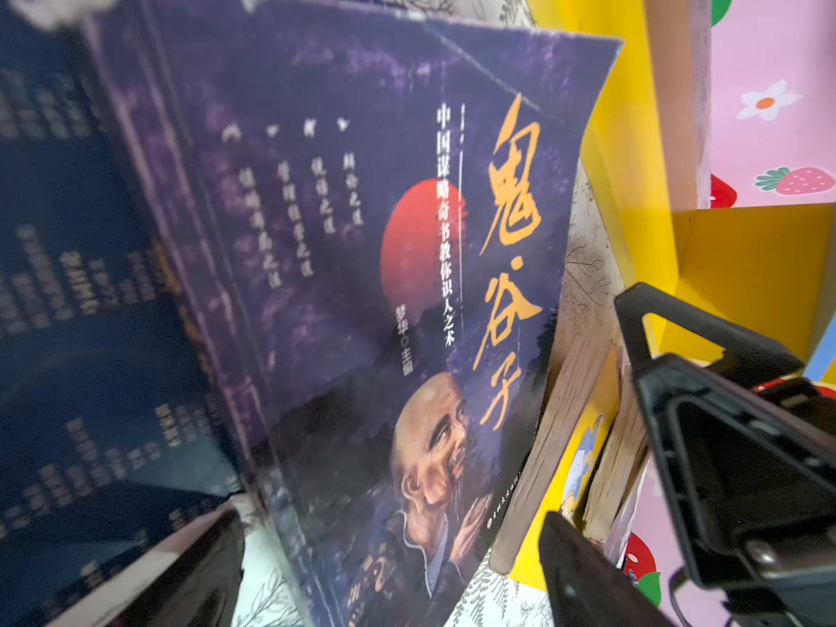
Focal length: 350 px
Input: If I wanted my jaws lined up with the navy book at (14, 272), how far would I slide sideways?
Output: 6.3 centimetres to the left
